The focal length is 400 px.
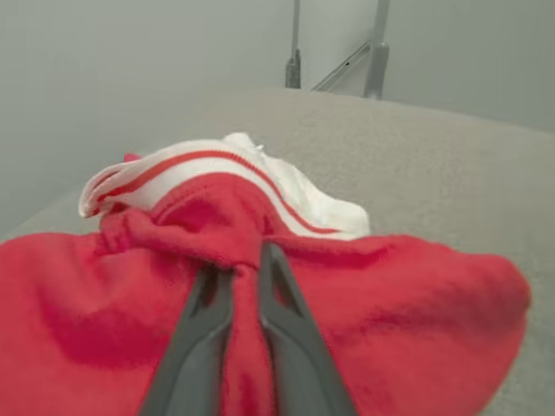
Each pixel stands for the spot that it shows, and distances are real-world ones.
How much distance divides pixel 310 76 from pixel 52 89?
810 millimetres

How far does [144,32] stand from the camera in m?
0.650

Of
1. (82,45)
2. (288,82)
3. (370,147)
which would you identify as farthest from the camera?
(288,82)

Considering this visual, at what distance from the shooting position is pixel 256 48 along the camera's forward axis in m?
0.936

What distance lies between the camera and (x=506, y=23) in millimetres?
812

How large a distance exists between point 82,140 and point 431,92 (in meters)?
0.756

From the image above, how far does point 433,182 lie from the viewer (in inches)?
14.84

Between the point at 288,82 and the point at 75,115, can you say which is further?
the point at 288,82

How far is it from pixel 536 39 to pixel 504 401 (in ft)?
2.735

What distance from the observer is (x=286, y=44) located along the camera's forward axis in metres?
1.038

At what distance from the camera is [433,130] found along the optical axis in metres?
0.492

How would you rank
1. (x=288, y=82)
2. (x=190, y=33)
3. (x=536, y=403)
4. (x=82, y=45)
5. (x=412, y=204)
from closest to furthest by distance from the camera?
(x=536, y=403) → (x=412, y=204) → (x=82, y=45) → (x=190, y=33) → (x=288, y=82)

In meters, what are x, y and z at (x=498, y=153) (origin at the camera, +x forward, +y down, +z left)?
(0.440, -0.058, -0.236)

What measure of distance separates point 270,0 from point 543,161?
703 millimetres

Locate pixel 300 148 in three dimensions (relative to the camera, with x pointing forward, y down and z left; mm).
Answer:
(417, -60, -23)

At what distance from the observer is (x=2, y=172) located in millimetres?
522

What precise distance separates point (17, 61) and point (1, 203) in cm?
19.4

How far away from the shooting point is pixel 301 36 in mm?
1079

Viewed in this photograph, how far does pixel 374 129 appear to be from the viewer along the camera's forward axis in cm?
48.3

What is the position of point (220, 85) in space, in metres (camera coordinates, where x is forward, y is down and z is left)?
(0.870, -0.264, 0.124)

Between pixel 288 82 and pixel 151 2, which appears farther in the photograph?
pixel 288 82

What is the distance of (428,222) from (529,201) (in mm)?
117
